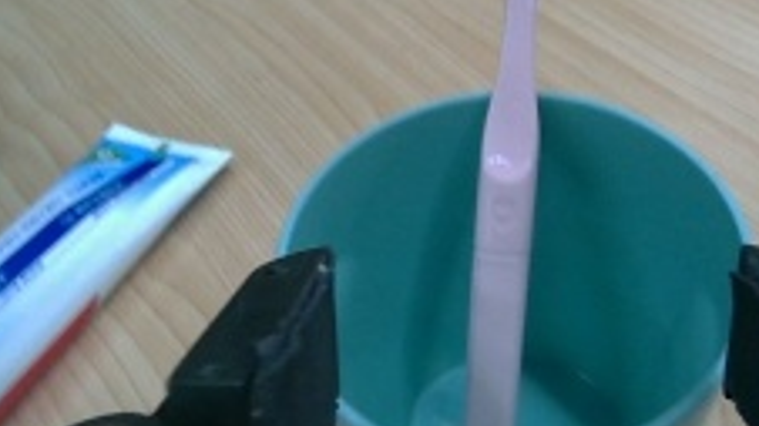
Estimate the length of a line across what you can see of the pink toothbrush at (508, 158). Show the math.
Physical size ≈ 1.1 cm
Opposite edges: (483, 157), (536, 161)
Size in the image = √((536 − 483)² + (161 − 157)²) = 53 px
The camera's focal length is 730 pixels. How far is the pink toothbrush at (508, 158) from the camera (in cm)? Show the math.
Depth = focal length × physical size / size in the image = 730 × 1.1 / 53 = 15.2 cm
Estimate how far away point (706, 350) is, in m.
0.15
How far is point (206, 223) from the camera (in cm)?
27.9
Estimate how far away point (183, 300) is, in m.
0.26
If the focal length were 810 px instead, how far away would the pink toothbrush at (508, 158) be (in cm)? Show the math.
Depth = focal length × physical size / size in the image = 810 × 1.1 / 53 = 16.8 cm
